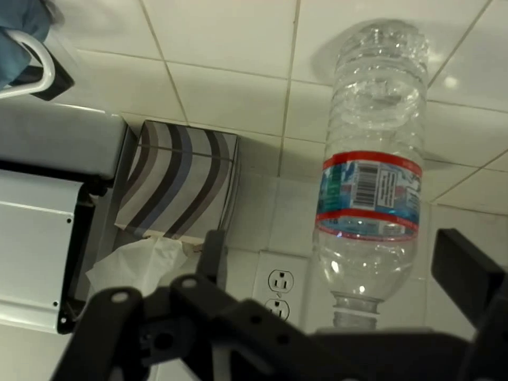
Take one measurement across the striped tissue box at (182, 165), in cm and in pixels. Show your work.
Physical span ≈ 13.1 cm
Edges: (170, 237), (189, 127)
Span in the image = √((189 - 170)² + (237 - 127)²) = 112 px
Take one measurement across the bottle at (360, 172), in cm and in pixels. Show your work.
Physical span ≈ 5.8 cm
Edges: (323, 169), (421, 178)
Span in the image = √((421 - 323)² + (178 - 169)²) = 98 px
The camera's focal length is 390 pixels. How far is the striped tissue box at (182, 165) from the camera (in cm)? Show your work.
Depth = focal length · physical span / span in the image = 390 · 13.1 / 112 = 45.6 cm
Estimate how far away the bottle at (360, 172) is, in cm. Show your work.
Depth = focal length · physical span / span in the image = 390 · 5.8 / 98 = 23.1 cm
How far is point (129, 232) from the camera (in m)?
0.448
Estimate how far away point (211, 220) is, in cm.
42.9
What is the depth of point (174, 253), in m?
0.448
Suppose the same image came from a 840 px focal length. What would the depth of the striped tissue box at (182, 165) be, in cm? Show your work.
Depth = focal length · physical span / span in the image = 840 · 13.1 / 112 = 98.2 cm
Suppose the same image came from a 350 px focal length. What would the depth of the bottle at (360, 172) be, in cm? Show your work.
Depth = focal length · physical span / span in the image = 350 · 5.8 / 98 = 20.7 cm
